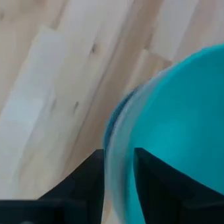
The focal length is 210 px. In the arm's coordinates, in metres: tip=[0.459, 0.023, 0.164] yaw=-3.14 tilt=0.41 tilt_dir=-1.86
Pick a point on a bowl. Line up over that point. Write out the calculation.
Bowl: pixel (215, 125)
Going straight down, the gripper lands at: (90, 141)
Gap right in the picture ≈ 0.096 m
Gap up in the picture ≈ 0.018 m
Picture right, in the arm's axes = (cos(yaw), sin(yaw)) = (cos(-3.14), sin(-3.14)) = (-1.000, -0.002)
Picture up, in the arm's axes = (-sin(yaw), cos(yaw)) = (0.002, -1.000)
Move = gap right * picture right + gap up * picture up = 0.096 * (-1.000, -0.002) + 0.018 * (0.002, -1.000) = (-0.096, -0.018) m
New position = tip + move = (0.459, 0.023) + (-0.096, -0.018) = (0.363, 0.005) m
Length of the move = sqrt((-0.096)^2 + (-0.018)^2) = 0.098 m
Lined up before the move (within 0.02 m)? 0.098 >= 0.02, so no
